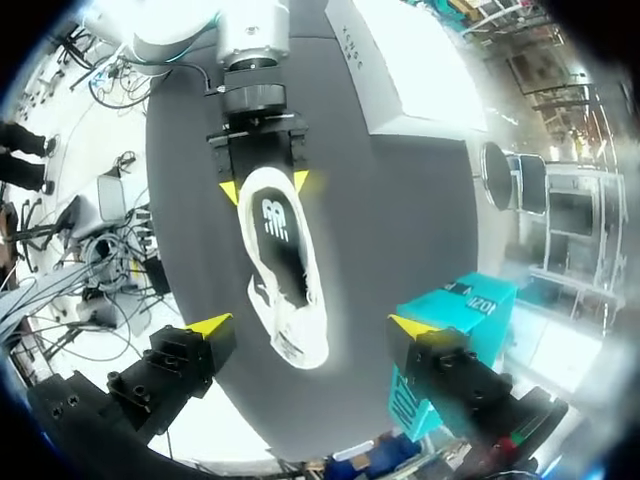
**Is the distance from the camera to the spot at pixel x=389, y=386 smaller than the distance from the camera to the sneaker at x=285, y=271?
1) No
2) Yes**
1

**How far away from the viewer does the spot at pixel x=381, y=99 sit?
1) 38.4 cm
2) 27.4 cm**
2

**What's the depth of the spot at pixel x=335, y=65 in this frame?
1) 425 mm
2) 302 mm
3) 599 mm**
2

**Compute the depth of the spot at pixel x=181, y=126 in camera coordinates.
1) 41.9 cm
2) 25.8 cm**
2

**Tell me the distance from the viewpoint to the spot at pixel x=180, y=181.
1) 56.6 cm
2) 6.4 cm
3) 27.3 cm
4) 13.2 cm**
3

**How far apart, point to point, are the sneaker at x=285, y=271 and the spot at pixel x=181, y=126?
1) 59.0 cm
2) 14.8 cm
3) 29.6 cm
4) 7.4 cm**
3

